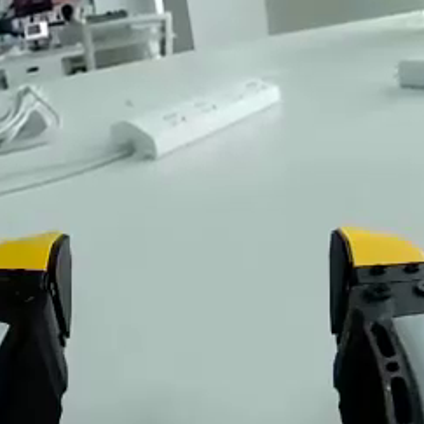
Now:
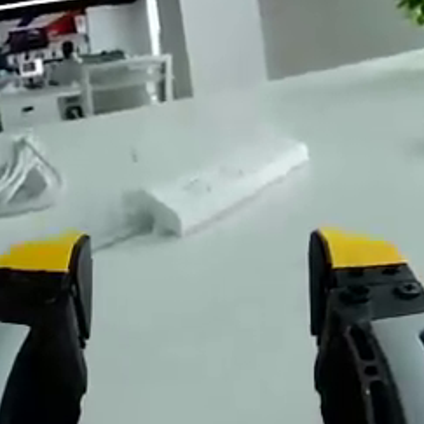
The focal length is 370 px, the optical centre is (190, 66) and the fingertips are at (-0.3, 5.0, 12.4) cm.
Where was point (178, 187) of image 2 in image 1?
[157, 117]
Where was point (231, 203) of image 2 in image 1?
[204, 132]
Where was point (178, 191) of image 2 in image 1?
[157, 120]
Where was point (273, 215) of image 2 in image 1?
[244, 145]
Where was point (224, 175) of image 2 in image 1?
[198, 109]
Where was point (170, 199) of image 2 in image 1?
[148, 128]
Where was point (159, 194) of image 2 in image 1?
[140, 123]
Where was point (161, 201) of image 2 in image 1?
[141, 130]
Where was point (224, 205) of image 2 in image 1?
[197, 133]
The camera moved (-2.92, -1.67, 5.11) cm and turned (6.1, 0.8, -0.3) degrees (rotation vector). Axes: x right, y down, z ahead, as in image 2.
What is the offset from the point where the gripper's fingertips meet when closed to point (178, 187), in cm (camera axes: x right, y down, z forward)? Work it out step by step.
Match in image 1: (157, 117)
Lens distortion: too large to triangulate
Depth by eye ≈ 32.5 cm
Right of the camera ≈ -1.1 cm
Down from the camera ≈ 11.0 cm
Offset = (right, down, depth) - fingertips = (-1.1, 11.0, 32.5) - (-0.3, 5.0, 12.4) = (-0.8, 6.0, 20.1) cm
Between the fingers? no
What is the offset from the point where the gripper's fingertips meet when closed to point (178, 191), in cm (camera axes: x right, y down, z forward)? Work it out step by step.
Match in image 1: (157, 120)
Lens distortion: too large to triangulate
Depth by eye ≈ 31.8 cm
Right of the camera ≈ -1.1 cm
Down from the camera ≈ 11.2 cm
Offset = (right, down, depth) - fingertips = (-1.1, 11.2, 31.8) - (-0.3, 5.0, 12.4) = (-0.8, 6.2, 19.4) cm
Between the fingers? no
